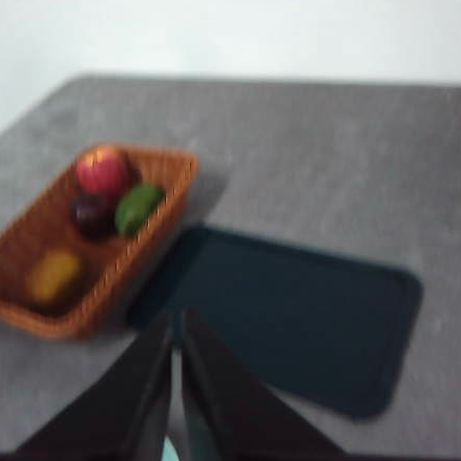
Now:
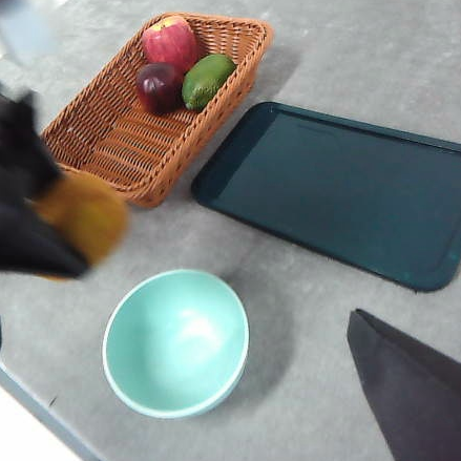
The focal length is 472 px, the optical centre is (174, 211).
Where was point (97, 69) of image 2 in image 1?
[30, 199]
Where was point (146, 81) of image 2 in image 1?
[79, 210]
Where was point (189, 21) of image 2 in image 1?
[121, 152]
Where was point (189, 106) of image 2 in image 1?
[121, 233]
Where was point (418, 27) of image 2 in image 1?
[329, 154]
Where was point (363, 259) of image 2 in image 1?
[301, 389]
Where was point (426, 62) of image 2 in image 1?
[340, 185]
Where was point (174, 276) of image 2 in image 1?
hidden
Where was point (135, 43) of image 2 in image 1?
[69, 173]
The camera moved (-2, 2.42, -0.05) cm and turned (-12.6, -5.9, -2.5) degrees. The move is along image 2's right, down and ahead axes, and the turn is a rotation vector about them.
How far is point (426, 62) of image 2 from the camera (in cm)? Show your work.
Match in image 1: (340, 185)
Lens distortion: small
Without the rotation = (340, 185) rotated by (12.6, 5.9, 2.5) degrees = (408, 83)
Shift in y = 83 - 62 = 21 px
Pixels from centre = 83 - 211 = -128 px
Depth = (focal length * move down - pixels from centre * move ahead) / shift = (472 * 2.42 - (-128) * (-0.05)) / 21 = (1142.24 - 6.4) / 21 = 1135.84 / 21 = 54.1 cm
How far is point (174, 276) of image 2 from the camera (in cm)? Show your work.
Match in image 1: hidden, so can't triangulate
Depth by eye ≈ 40.7 cm
